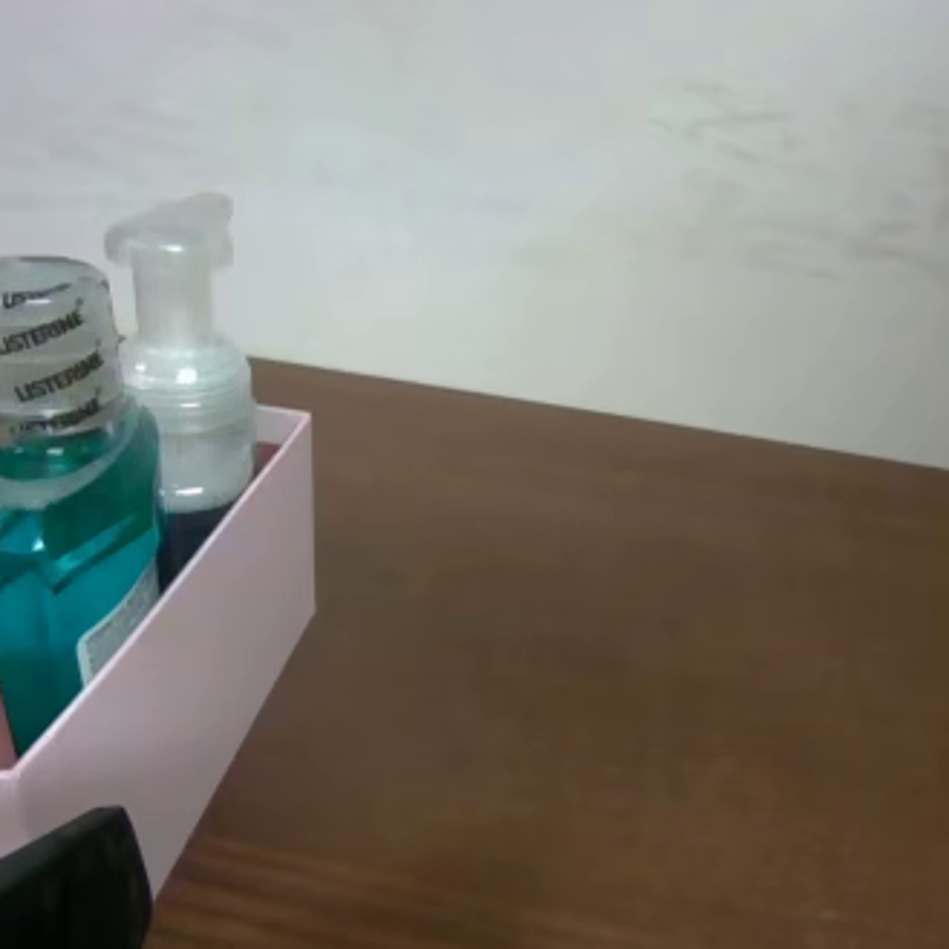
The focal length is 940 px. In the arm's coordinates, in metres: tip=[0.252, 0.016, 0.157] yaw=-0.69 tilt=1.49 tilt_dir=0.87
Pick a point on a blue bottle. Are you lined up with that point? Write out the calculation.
Blue bottle: at (56, 523)
Going straight down, the gripper lands: below the picture
Offset right in the picture ≈ -0.116 m
Offset up in the picture ≈ 0.116 m
Picture right, in the arm's axes = (cos(yaw), sin(yaw)) = (cos(-0.69), sin(-0.69)) = (0.771, -0.637)
Picture up, in the arm's axes = (-sin(yaw), cos(yaw)) = (0.637, 0.771)
Move = offset right * picture right + offset up * picture up = -0.116 * (0.771, -0.637) + 0.116 * (0.637, 0.771) = (-0.016, 0.163) m
New position = tip + move = (0.252, 0.016) + (-0.016, 0.163) = (0.236, 0.179) m
Distance to move = sqrt((-0.016)^2 + 0.163^2) = 0.164 m
Lined up (within 0.02 m)? 0.164 >= 0.02, so no
